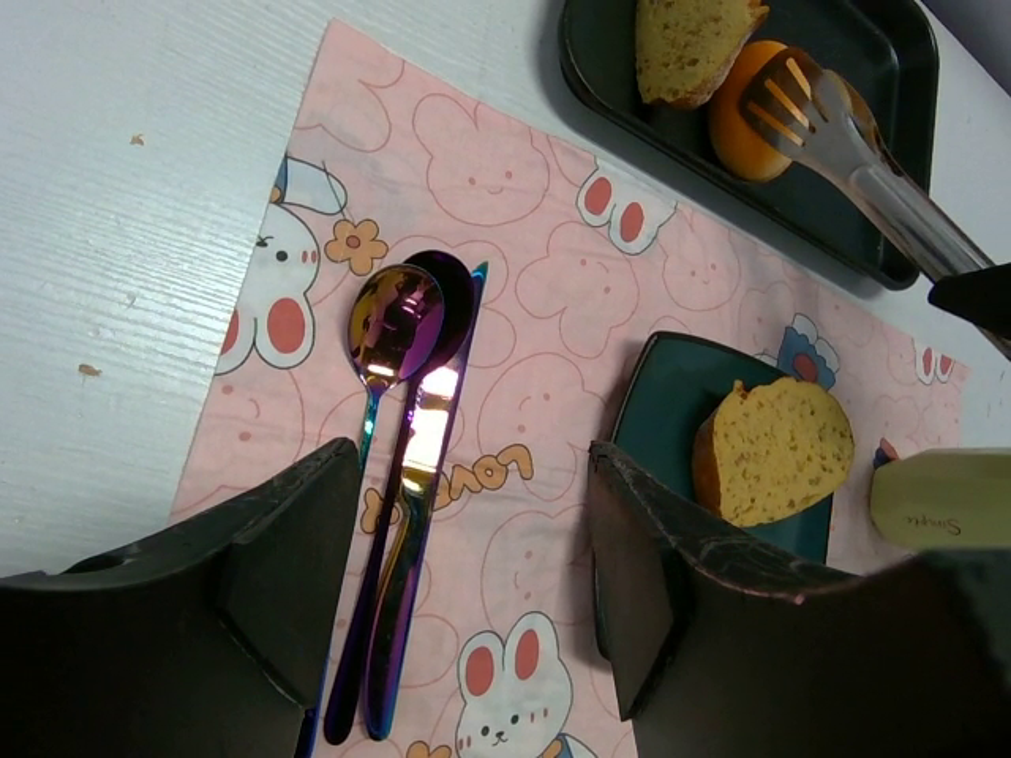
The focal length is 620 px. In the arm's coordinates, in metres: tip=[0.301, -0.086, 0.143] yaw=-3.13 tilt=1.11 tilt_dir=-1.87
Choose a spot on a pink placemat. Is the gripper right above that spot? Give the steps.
Pink placemat: pixel (402, 166)
Where the gripper would land: (322, 460)
Offset right in the image ≈ 0.030 m
Offset up in the image ≈ 0.135 m
Image right, in the arm's axes = (cos(yaw), sin(yaw)) = (cos(-3.13), sin(-3.13)) = (-1.000, -0.012)
Image up, in the arm's axes = (-sin(yaw), cos(yaw)) = (0.012, -1.000)
Move = offset right × image right + offset up × image up = 0.030 × (-1.000, -0.012) + 0.135 × (0.012, -1.000) = (-0.028, -0.135) m
Target = tip + move = (0.301, -0.086) + (-0.028, -0.135) = (0.273, -0.221) m
Length of the move = √((-0.028)² + (-0.135)²) = 0.138 m
Lined up (within 0.02 m)? 0.138 ≥ 0.02, so no
